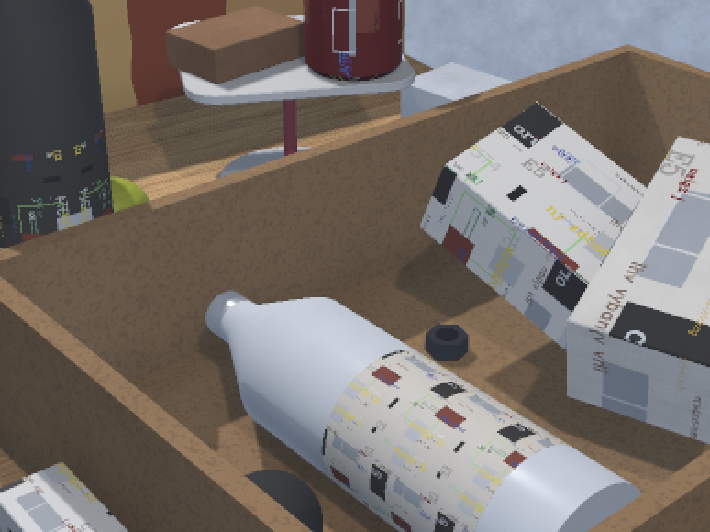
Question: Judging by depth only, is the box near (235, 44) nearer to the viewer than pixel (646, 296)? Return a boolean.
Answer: False

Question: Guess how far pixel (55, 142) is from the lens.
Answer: 79.4cm

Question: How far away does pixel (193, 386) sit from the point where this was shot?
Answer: 83.5cm

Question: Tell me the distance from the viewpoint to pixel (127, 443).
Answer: 62.8cm

